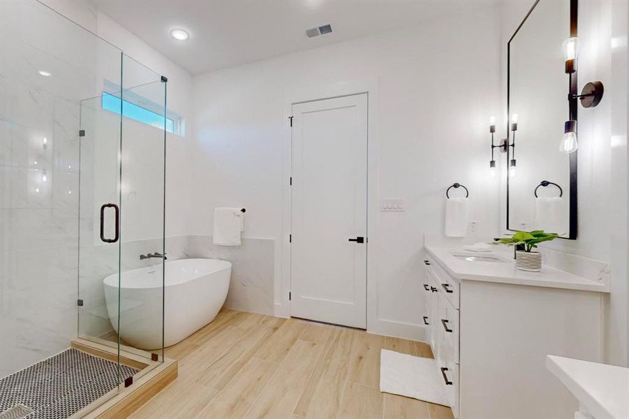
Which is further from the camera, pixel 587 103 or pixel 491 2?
pixel 491 2

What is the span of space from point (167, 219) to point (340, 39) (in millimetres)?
2664

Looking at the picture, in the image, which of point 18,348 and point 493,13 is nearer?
point 18,348

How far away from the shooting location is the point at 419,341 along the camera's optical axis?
2301 millimetres

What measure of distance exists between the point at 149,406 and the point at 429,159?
2.68 m

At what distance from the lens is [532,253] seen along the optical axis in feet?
4.44

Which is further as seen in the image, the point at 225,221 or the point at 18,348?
the point at 225,221

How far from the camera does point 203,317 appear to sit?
2.43m

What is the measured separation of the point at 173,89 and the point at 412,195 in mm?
2882

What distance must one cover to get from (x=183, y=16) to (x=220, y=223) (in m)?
1.98

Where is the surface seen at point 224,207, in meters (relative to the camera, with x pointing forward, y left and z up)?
(3.03, 1.06, 0.02)

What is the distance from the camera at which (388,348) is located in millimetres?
2176

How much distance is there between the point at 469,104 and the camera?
2219mm

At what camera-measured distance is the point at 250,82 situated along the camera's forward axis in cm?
297

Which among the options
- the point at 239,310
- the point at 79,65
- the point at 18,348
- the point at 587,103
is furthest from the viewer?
the point at 239,310

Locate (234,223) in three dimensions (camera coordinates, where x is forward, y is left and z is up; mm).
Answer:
(2908, 896, -161)

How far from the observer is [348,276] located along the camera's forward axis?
101 inches

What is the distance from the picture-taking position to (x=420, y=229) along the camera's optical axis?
7.64ft

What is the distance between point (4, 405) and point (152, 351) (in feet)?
2.44

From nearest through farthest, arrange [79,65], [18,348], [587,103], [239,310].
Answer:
[587,103], [18,348], [79,65], [239,310]

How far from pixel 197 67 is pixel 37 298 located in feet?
8.83

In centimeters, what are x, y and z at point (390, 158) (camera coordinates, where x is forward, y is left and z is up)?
(242, -71, 47)

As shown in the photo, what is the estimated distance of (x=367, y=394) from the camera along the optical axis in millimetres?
1638
